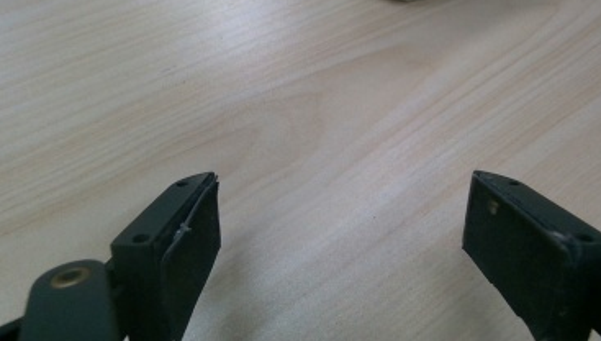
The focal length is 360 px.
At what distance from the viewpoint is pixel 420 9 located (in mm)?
174

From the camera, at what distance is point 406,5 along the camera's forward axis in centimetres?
17.5

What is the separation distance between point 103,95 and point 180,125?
38mm

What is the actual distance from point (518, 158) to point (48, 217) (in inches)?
6.80

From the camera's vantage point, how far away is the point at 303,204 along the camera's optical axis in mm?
125

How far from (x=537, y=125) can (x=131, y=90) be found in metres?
0.168

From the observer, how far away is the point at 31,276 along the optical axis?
0.380ft

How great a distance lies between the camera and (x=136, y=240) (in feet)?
0.222

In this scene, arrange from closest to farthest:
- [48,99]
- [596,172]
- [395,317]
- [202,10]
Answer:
[395,317], [596,172], [48,99], [202,10]

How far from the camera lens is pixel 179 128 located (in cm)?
14.2

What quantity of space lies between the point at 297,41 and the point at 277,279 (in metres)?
0.107

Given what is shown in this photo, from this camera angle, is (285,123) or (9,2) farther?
(9,2)

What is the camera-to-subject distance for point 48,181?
132 millimetres

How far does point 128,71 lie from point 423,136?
12.9 centimetres

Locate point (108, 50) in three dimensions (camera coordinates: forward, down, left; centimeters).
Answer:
(16.4, -5.5, 8.8)

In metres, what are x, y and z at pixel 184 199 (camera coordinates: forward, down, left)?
(0.082, 0.007, 0.027)

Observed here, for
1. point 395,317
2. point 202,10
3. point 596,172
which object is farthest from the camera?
point 202,10

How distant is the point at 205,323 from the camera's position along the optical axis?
0.108 meters

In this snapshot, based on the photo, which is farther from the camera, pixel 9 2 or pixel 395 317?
pixel 9 2

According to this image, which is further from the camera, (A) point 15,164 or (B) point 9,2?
(B) point 9,2

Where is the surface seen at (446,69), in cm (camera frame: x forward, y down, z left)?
(15.5, -4.4, -6.4)

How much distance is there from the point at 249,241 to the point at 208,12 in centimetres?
11.9

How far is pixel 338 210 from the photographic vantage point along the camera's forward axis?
0.407 feet
